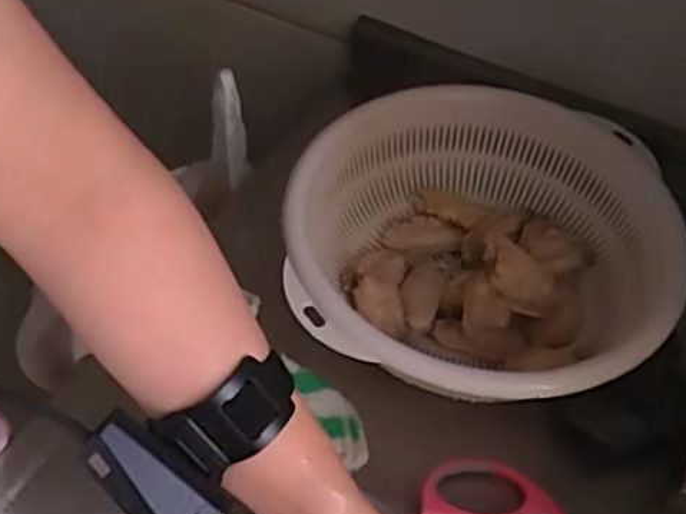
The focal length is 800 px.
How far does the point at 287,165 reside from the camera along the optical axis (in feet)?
3.200

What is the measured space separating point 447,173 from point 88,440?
41.0 centimetres

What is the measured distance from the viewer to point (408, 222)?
2.114 feet

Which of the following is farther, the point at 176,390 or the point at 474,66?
the point at 474,66

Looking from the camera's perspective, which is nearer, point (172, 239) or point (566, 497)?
point (172, 239)

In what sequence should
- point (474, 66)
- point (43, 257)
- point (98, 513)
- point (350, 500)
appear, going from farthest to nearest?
point (474, 66) → point (98, 513) → point (350, 500) → point (43, 257)

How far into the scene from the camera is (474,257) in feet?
2.053

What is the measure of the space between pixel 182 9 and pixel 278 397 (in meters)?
0.640

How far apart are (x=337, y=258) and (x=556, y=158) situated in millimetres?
195

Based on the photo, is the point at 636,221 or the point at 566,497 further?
the point at 636,221

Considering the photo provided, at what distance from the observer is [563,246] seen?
0.610 metres

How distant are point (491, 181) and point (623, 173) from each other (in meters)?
0.109

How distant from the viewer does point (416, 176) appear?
66.7 centimetres

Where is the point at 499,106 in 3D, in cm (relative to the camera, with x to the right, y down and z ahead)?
(12.5, -12.0, 63.6)

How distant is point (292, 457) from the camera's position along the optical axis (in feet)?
1.234

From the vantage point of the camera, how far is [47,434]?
1.746 ft

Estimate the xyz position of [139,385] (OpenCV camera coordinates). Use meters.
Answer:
(-0.094, 0.059, 0.369)

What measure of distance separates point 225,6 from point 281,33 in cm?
7.1

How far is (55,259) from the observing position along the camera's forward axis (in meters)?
0.343

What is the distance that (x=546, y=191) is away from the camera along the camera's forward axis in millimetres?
646

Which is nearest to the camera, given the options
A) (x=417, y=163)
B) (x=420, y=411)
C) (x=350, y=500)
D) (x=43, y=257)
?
(x=43, y=257)

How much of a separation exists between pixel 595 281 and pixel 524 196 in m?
0.092

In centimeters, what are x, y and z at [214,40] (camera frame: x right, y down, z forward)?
(-14.7, -24.6, 90.8)
